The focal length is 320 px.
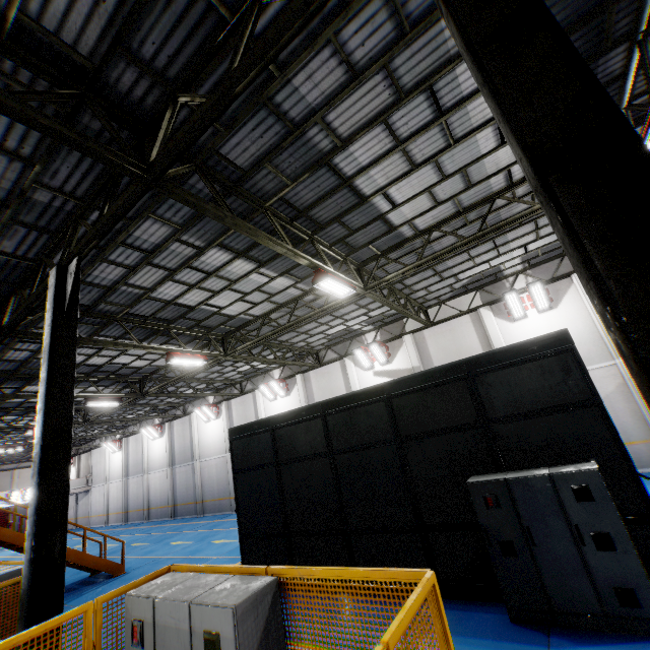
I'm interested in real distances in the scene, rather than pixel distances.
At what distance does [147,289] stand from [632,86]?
13273 millimetres

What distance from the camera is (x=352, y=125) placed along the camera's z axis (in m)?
6.50

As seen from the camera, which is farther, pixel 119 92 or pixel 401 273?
pixel 401 273

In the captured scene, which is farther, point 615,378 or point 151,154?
point 615,378

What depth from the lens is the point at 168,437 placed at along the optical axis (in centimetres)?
2936

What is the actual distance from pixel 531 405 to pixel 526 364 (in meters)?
0.81

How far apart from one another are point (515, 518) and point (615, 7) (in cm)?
883

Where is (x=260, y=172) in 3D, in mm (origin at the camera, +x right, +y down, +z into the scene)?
(-1411, -3344, 7109)

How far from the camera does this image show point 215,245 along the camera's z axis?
356 inches

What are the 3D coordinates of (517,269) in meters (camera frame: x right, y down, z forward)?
(9.20, -2.65, 15.54)

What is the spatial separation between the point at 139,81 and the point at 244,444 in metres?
9.51

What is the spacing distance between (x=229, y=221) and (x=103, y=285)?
5.83m

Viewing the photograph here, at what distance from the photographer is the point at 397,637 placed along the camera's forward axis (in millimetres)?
2104

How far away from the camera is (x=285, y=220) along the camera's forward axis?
28.0ft

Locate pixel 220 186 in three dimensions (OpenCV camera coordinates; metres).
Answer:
(-2.25, -3.00, 7.03)

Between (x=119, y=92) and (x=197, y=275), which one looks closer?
(x=119, y=92)

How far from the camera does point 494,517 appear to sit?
5859 millimetres

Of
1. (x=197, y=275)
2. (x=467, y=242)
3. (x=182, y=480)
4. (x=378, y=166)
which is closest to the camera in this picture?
(x=378, y=166)

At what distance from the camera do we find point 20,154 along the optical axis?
5.70 metres

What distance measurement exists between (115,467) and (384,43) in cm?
4192

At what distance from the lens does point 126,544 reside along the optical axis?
20.4 m

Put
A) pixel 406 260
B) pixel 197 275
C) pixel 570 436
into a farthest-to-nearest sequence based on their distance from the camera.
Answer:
1. pixel 406 260
2. pixel 197 275
3. pixel 570 436

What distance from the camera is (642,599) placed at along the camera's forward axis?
4.68 meters
